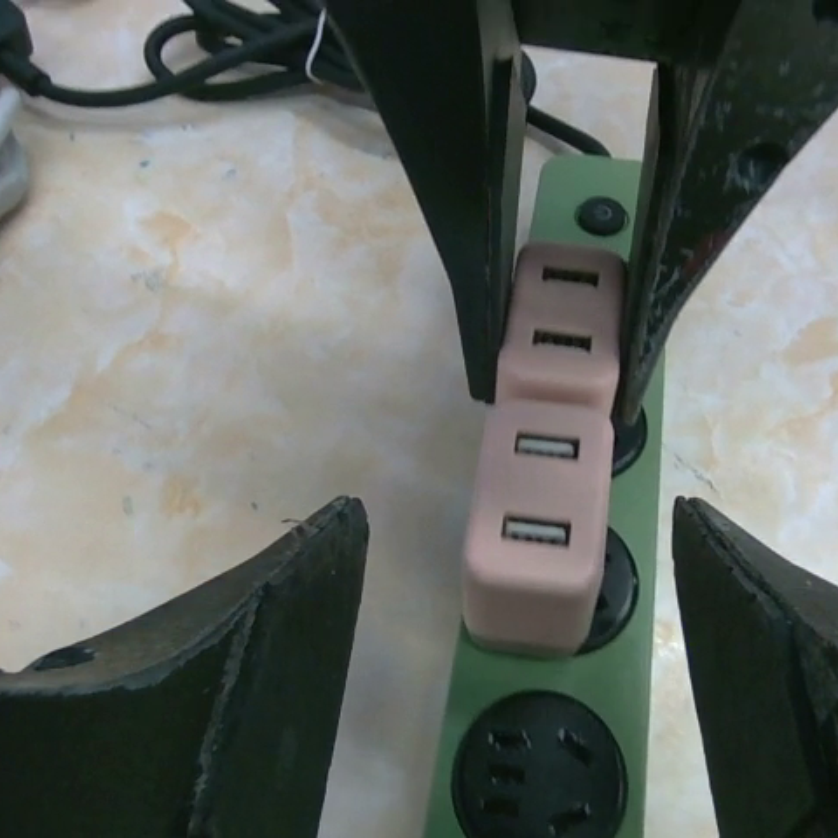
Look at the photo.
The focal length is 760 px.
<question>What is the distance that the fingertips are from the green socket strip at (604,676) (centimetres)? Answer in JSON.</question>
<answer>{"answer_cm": 4.9}</answer>
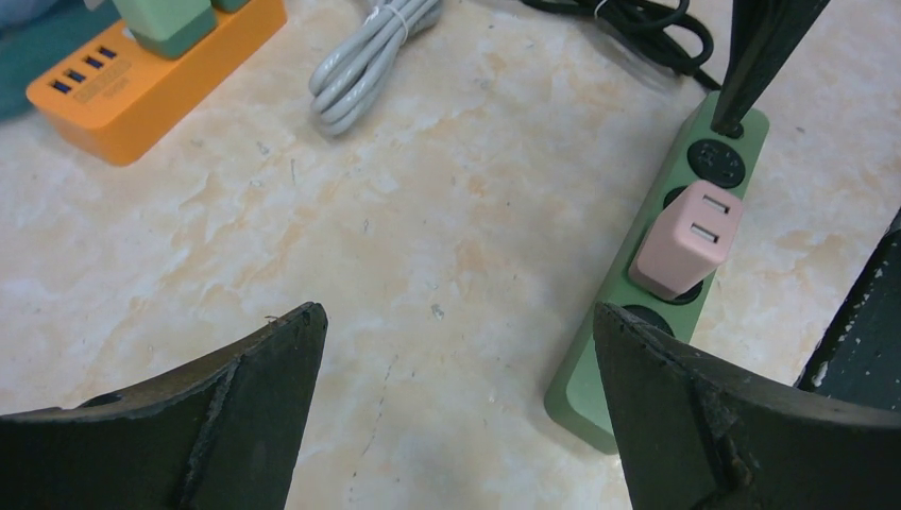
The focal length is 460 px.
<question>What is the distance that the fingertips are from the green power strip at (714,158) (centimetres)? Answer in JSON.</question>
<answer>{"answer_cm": 21.8}</answer>
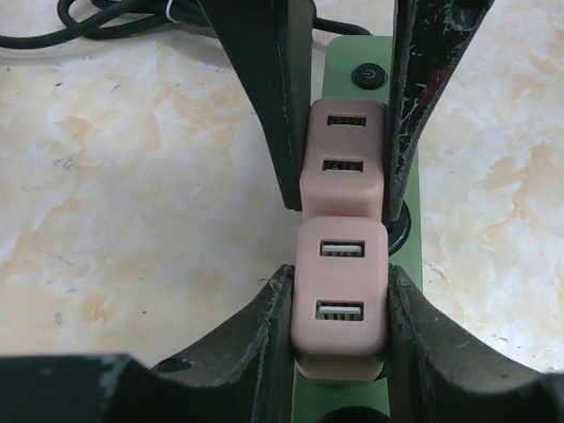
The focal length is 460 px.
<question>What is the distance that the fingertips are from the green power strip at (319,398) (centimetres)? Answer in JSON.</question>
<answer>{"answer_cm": 4.2}</answer>
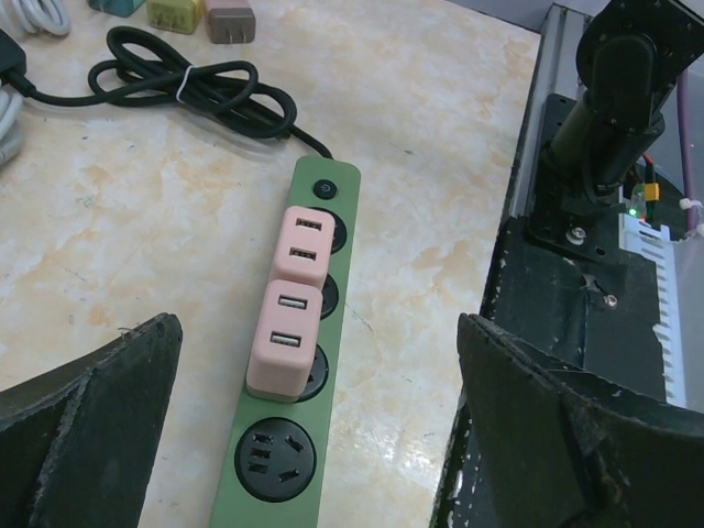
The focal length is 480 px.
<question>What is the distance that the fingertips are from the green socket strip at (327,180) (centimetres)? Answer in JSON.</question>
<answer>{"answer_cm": 18.1}</answer>
